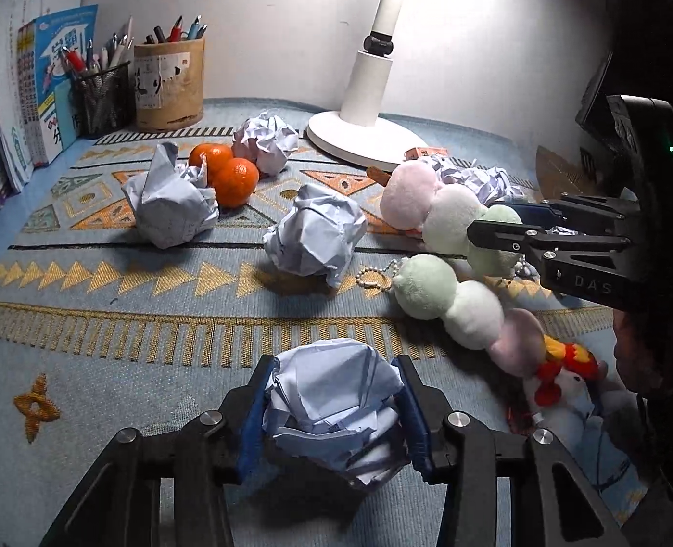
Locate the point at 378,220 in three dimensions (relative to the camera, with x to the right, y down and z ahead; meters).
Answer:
(0.035, -0.045, 0.246)

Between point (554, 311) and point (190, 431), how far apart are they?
29.1 centimetres

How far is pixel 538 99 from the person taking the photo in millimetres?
387

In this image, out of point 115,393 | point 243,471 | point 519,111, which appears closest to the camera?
point 243,471

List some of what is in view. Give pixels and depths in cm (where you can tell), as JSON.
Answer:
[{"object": "desk", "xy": [72, 350]}, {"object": "crumpled paper ball", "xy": [334, 400], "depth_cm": 8.7}]

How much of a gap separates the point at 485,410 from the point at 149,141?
16.54 inches

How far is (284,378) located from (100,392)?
11.1 cm

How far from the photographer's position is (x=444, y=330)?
0.181m

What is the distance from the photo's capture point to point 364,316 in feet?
0.581

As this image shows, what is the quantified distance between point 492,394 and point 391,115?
42.0 cm

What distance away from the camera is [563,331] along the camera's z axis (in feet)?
0.676

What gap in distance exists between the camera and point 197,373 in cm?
13.2

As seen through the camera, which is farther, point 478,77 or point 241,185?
point 478,77

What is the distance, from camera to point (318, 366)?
91 millimetres

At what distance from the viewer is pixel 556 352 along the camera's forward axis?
0.156 m

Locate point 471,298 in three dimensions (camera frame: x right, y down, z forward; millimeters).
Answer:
(81, 14, 164)

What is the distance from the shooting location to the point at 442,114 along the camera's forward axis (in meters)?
0.421
